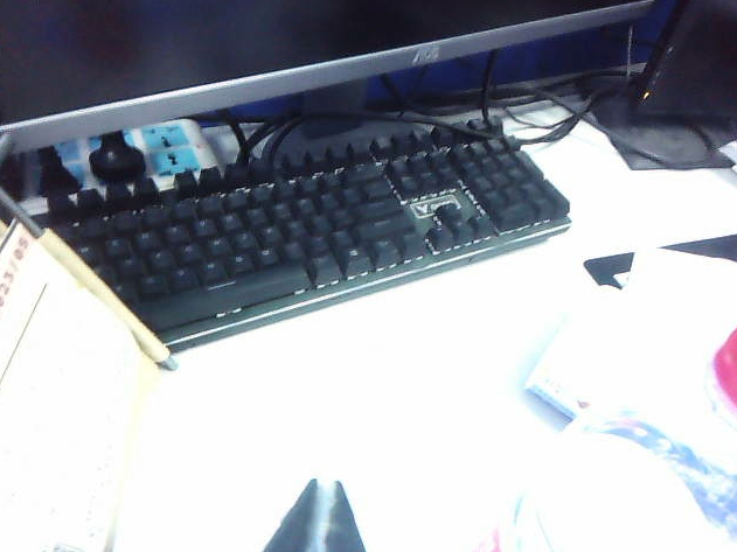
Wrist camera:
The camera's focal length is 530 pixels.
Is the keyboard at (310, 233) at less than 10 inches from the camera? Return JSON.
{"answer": false}
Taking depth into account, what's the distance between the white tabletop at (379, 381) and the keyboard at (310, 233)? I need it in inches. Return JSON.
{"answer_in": 4.7}
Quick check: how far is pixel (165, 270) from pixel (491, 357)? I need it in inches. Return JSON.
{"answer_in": 9.2}
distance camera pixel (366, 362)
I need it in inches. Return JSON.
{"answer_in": 14.5}
